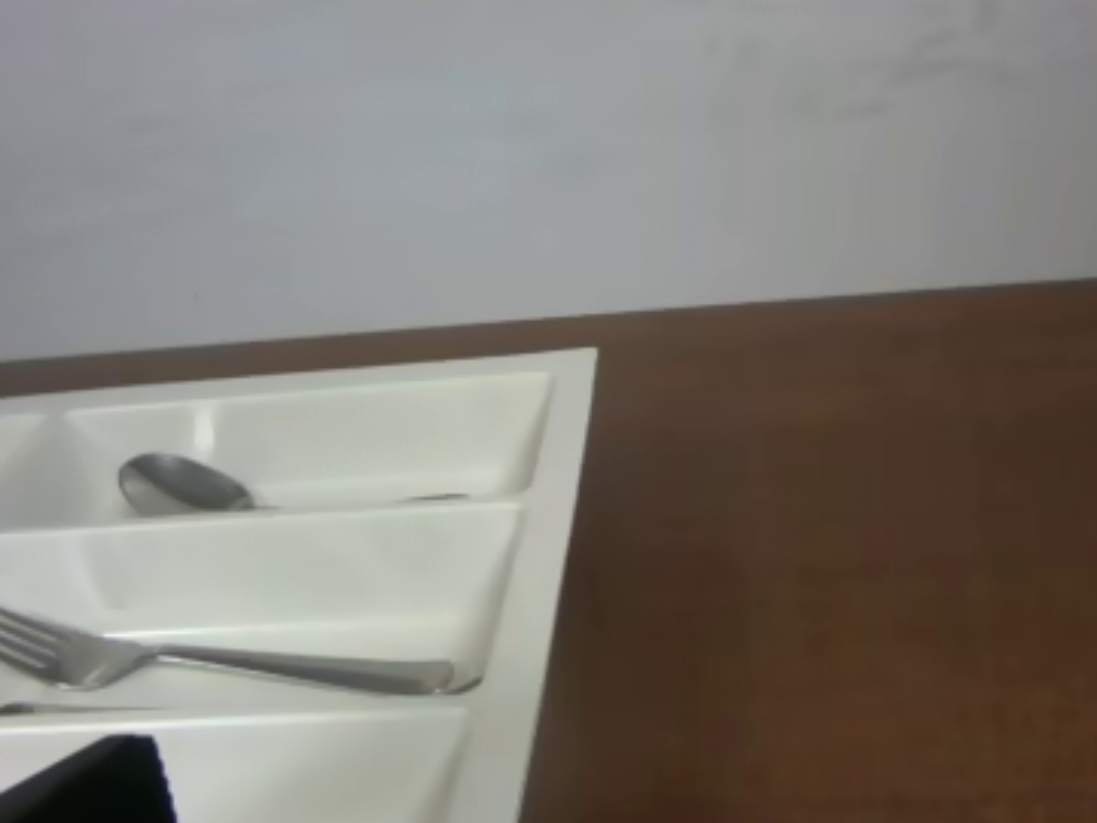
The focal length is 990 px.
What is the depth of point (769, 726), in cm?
31.7
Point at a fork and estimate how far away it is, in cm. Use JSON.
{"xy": [80, 659], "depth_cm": 37.7}
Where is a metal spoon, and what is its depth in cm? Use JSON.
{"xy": [169, 486], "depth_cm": 46.3}
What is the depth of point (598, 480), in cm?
45.5
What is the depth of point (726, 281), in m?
0.61
